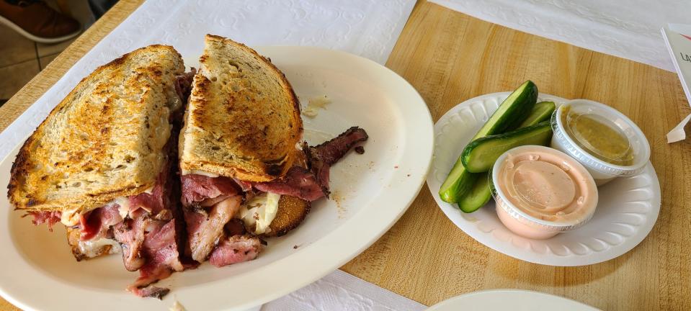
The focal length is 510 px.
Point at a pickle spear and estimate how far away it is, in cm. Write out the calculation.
Pixel: (491, 127)
Opposite edges: (443, 199), (532, 83)
Span in the image = √((532 − 443)² + (199 − 83)²) = 146 px
Real span ≈ 9.7 cm
Distance = focal length × real span / span in the image = 510 × 9.7 / 146 = 33.9 cm
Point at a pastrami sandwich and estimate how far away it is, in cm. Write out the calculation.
Pixel: (114, 164)
Opposite edges: (127, 54), (129, 289)
Span in the image = √((129 − 127)² + (289 − 54)²) = 235 px
Real span ≈ 14.2 cm
Distance = focal length × real span / span in the image = 510 × 14.2 / 235 = 30.8 cm
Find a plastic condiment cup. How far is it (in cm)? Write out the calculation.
Pixel: (541, 191)
Opposite edges: (489, 176), (594, 207)
Span in the image = √((594 − 489)² + (207 − 176)²) = 109 px
Real span ≈ 6.4 cm
Distance = focal length × real span / span in the image = 510 × 6.4 / 109 = 29.9 cm
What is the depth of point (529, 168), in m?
0.301
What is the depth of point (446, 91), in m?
0.418
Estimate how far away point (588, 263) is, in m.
0.287
